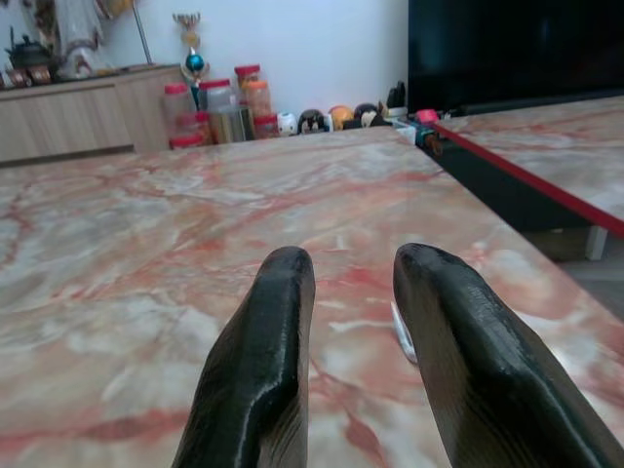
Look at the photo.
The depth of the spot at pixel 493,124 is 31.6 inches.
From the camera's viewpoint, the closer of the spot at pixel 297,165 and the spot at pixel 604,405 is the spot at pixel 604,405.
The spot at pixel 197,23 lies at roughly 55.9 inches from the camera.
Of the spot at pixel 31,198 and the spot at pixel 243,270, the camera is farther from the spot at pixel 31,198.
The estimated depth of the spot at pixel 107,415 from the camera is 9.4 inches.
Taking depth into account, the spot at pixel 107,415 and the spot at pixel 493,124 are 32.5 inches apart.
